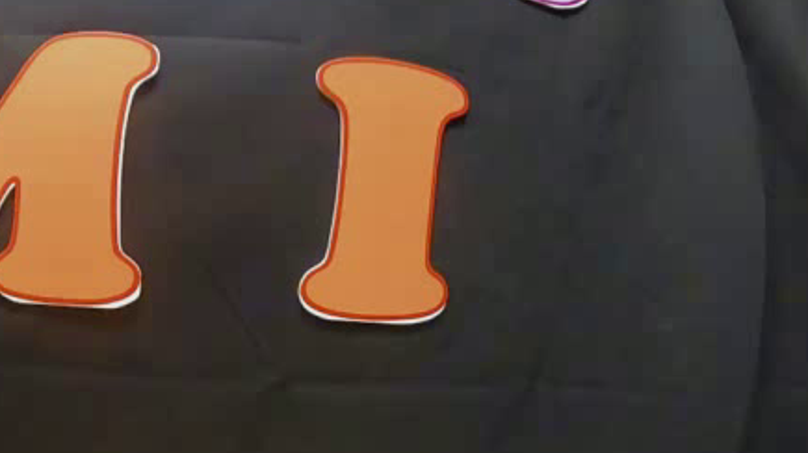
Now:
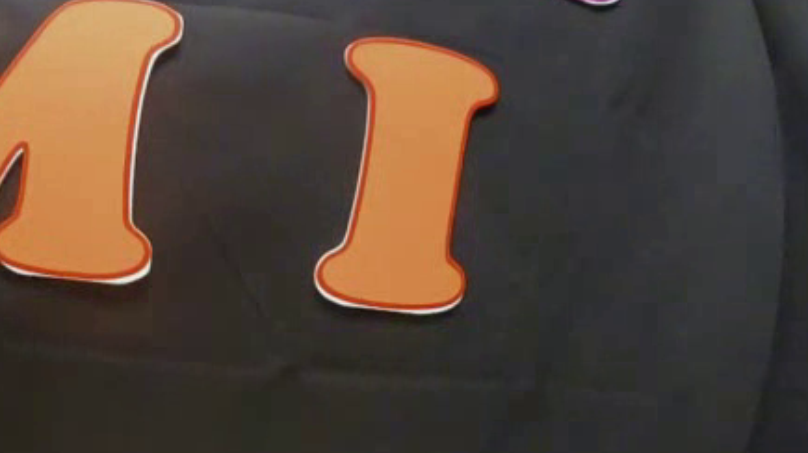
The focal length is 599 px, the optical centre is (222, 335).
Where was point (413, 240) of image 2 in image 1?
[393, 253]
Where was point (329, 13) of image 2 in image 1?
[300, 36]
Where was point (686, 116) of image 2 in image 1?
[660, 114]
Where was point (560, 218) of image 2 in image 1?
[537, 223]
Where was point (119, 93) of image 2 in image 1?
[103, 126]
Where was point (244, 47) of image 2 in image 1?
[219, 74]
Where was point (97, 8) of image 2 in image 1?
[78, 44]
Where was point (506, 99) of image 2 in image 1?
[476, 109]
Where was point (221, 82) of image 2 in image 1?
[200, 109]
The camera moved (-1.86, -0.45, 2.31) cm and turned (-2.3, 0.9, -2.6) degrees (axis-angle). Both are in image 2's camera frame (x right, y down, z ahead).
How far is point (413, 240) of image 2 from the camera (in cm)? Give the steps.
Match in image 1: (393, 253)
Lens distortion: too large to triangulate
Depth by eye ≈ 53.2 cm
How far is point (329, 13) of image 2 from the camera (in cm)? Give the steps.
Match in image 1: (300, 36)
Lens distortion: too large to triangulate
Depth by eye ≈ 49.2 cm
